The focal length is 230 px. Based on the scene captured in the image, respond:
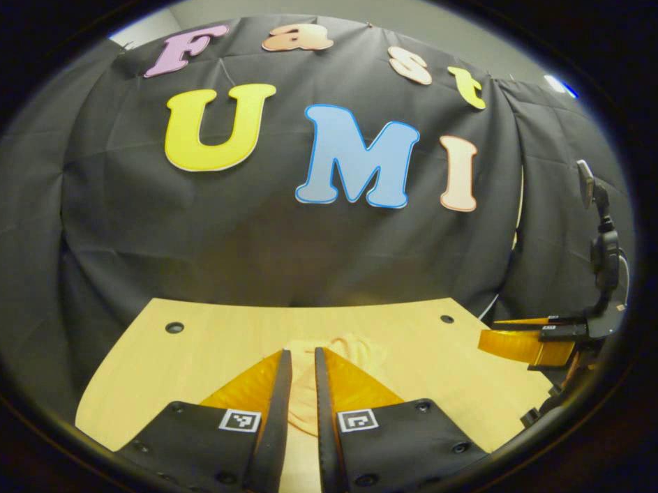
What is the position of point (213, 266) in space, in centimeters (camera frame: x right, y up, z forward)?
(-34.3, -6.6, 60.1)

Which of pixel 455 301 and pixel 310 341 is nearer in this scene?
pixel 310 341

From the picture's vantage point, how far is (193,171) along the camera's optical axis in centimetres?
50.3

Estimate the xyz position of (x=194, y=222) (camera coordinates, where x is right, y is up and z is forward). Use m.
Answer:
(-0.380, 0.080, 0.548)

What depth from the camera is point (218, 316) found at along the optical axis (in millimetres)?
580

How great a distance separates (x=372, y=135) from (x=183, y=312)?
83.7cm

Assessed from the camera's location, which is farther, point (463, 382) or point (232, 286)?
point (232, 286)

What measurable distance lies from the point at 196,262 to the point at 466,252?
0.984 m

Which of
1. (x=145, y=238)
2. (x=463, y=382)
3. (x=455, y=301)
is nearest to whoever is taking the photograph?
(x=463, y=382)

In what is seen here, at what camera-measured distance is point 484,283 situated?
0.857m

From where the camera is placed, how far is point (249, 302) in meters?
0.669

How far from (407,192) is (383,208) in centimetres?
10.1

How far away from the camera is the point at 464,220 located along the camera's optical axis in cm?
73.4

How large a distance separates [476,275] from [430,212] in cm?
43.1

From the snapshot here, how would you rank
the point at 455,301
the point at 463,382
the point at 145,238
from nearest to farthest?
1. the point at 463,382
2. the point at 145,238
3. the point at 455,301

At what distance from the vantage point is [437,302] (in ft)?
2.696

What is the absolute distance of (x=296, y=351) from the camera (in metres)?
0.482

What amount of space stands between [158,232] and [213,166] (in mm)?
282

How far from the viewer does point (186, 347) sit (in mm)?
421

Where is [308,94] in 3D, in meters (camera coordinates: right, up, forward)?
(-0.042, 0.492, 0.494)

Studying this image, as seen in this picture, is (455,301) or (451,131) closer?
(451,131)

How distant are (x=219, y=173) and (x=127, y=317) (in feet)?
2.348

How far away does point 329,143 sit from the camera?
553 mm
